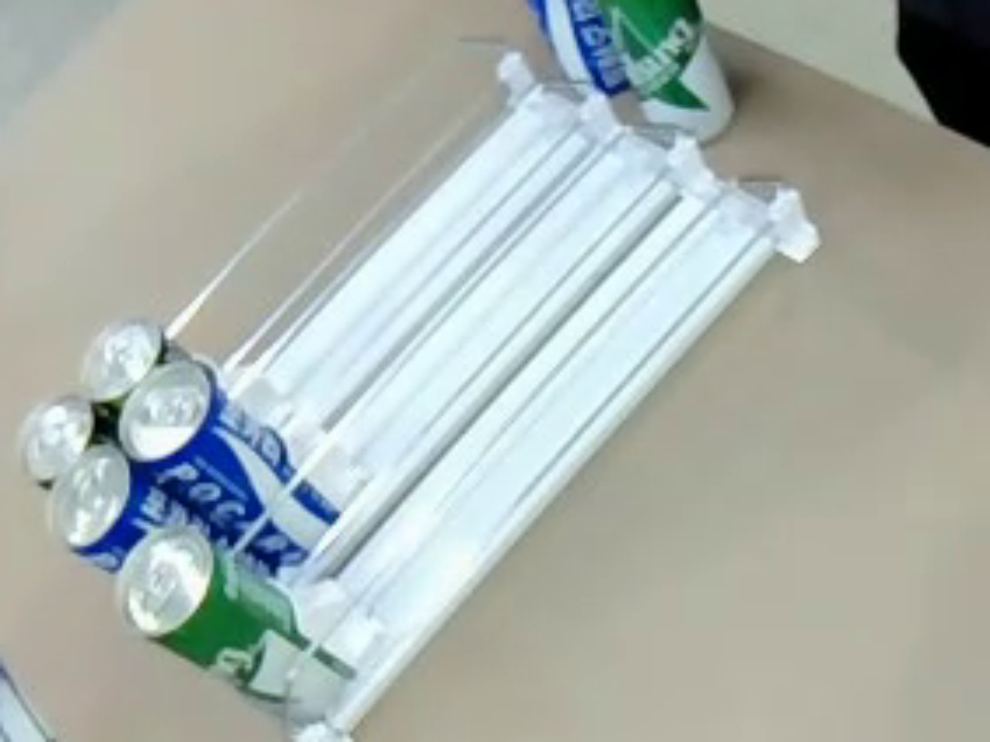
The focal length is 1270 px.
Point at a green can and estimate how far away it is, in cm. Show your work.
Pixel: (187, 596)
Edge pixels: (187, 660), (245, 564)
Span in the image = √((245 - 187)² + (660 - 564)²) = 112 px
Real span ≈ 5.0 cm
Depth = focal length · real span / span in the image = 1270 · 5.0 / 112 = 56.7 cm
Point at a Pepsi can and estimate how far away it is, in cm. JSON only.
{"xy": [211, 456], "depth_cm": 57.3}
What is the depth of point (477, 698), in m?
0.622
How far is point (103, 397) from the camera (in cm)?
60.5
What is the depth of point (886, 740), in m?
0.558
